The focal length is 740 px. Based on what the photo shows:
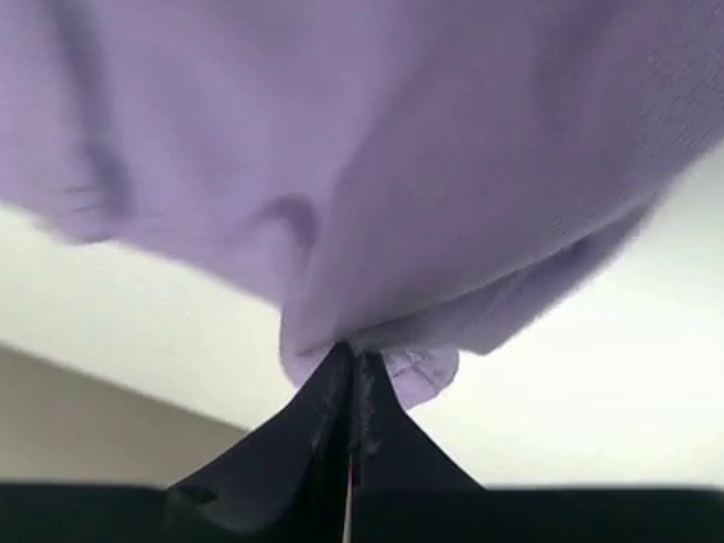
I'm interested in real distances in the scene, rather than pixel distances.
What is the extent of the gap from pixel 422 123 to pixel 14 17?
85 mm

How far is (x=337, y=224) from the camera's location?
16.1 cm

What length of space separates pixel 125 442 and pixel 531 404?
208 millimetres

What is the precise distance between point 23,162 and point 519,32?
13.1 cm

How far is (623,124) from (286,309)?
0.12 meters

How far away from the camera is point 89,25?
0.487 feet

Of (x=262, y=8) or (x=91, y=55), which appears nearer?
(x=262, y=8)

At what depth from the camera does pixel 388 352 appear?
0.16 meters

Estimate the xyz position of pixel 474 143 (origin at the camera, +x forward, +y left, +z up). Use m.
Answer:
(0.133, -0.020, 0.023)

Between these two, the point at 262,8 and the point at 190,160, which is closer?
the point at 262,8

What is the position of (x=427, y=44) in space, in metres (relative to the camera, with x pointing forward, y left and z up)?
(0.129, -0.012, 0.040)

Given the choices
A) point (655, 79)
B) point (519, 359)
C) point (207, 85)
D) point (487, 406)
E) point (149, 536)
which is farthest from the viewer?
point (487, 406)

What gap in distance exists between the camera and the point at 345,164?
156 millimetres

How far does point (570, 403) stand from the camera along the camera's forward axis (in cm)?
22.5

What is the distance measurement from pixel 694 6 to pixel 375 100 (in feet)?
0.19

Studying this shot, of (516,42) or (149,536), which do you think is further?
(516,42)

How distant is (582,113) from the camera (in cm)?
12.4

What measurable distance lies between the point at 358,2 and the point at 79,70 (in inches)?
2.60

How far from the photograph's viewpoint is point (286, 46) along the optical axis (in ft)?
0.45

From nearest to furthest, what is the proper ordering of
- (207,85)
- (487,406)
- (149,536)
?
(149,536) < (207,85) < (487,406)

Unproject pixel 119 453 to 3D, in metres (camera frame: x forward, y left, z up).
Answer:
(0.351, 0.115, -0.086)

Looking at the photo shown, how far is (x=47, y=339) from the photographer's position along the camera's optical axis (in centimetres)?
29.2

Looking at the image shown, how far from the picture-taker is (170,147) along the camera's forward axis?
168 millimetres
